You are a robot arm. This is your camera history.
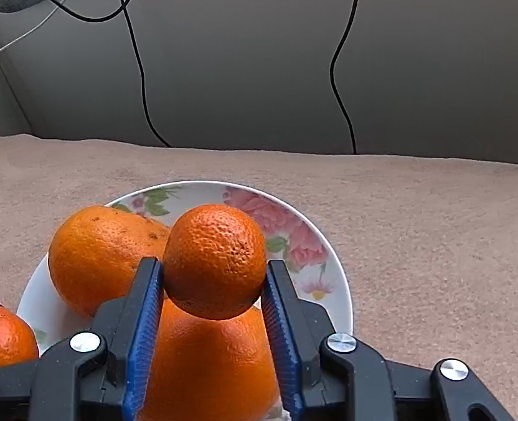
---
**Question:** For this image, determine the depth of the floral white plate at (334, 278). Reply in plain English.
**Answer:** In camera coordinates, the floral white plate at (334, 278) has a depth of 7.3 in.

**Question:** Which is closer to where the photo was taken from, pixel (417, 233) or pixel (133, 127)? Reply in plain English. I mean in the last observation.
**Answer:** For pixel (417, 233) versus pixel (133, 127), closer to the camera is pixel (417, 233).

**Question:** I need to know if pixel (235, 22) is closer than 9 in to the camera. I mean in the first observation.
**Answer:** No

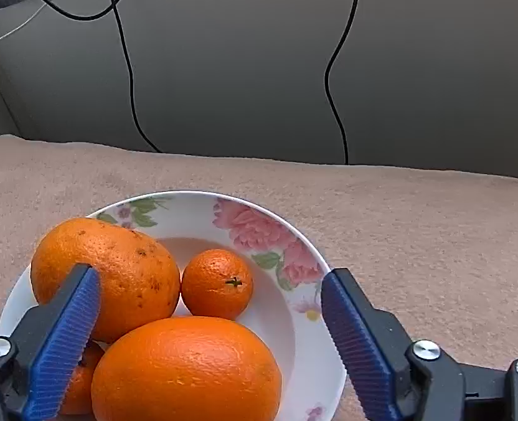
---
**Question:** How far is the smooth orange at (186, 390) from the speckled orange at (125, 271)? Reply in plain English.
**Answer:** Going straight from the smooth orange at (186, 390) to the speckled orange at (125, 271) covers 2.3 in.

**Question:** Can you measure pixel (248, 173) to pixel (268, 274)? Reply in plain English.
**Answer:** The distance of pixel (248, 173) from pixel (268, 274) is about 3.9 in.

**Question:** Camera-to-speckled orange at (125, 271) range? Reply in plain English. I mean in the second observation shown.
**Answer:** In camera coordinates, the speckled orange at (125, 271) has a depth of 6.0 in.

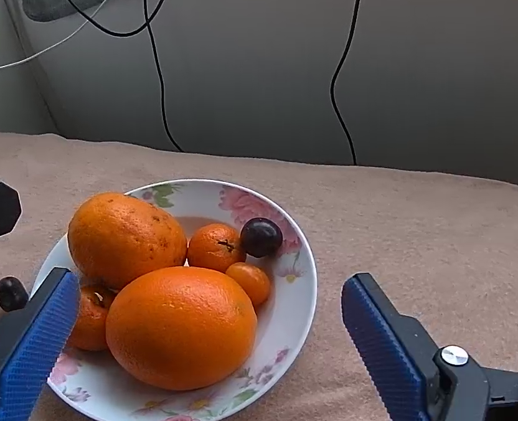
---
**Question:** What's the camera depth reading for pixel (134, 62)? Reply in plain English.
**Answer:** The z-distance from the camera to pixel (134, 62) is 17.8 in.

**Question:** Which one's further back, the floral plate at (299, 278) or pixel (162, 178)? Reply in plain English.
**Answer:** Of the floral plate at (299, 278) and pixel (162, 178), the one farther from the camera is pixel (162, 178).

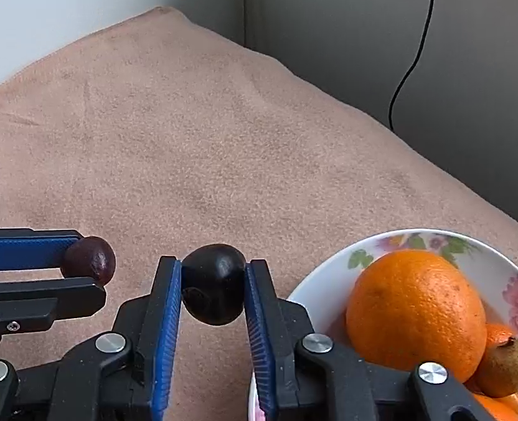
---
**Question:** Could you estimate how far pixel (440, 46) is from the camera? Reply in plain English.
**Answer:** Seen from the camera, pixel (440, 46) lies at a depth of 13.0 in.

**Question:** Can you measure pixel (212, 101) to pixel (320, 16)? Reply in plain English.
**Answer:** The real-world distance between pixel (212, 101) and pixel (320, 16) is approximately 8.6 in.

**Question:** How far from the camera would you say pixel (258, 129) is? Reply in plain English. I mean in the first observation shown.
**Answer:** Pixel (258, 129) has a depth from the camera of 17.4 in.

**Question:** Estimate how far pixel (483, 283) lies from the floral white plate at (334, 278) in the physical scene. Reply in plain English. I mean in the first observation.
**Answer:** The vector from the floral white plate at (334, 278) to pixel (483, 283) has a length of 4.0 in.

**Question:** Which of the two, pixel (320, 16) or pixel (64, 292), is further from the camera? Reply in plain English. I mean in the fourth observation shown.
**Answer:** Measured from the camera, the farther of pixel (320, 16) and pixel (64, 292) is pixel (320, 16).

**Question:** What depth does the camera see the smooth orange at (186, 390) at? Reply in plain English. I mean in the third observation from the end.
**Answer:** The depth of the smooth orange at (186, 390) is 4.6 in.

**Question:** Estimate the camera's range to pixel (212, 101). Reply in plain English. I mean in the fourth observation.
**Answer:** Pixel (212, 101) is at a depth of 11.9 in.

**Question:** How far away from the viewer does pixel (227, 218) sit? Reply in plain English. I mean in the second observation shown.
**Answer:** Seen from the camera, pixel (227, 218) lies at a depth of 8.6 in.

